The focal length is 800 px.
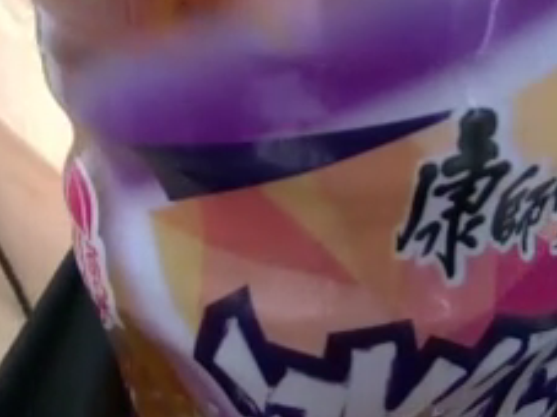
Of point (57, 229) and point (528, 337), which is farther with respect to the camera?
point (57, 229)

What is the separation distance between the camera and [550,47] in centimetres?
6.5

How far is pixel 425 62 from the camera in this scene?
62mm

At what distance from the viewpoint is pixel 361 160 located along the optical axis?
0.216ft

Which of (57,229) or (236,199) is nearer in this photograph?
(236,199)

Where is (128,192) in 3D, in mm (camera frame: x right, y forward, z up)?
(-14, 73, 1)

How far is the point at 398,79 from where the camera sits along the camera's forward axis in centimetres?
6.2

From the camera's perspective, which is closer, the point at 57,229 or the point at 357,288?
the point at 357,288

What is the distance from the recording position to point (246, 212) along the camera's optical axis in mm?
69

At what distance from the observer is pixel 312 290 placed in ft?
0.237

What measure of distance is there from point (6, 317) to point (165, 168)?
0.360 meters

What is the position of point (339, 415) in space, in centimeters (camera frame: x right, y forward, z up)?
(0.6, 8.0, -2.1)

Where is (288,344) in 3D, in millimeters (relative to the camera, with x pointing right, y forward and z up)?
(1, 76, -13)

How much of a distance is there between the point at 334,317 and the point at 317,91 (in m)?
0.022

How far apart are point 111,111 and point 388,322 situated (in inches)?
1.24

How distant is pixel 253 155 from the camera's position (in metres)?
0.066

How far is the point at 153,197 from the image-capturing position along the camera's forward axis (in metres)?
0.071

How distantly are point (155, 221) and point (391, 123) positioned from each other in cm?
2.3

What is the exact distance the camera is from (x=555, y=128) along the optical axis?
6.9 centimetres
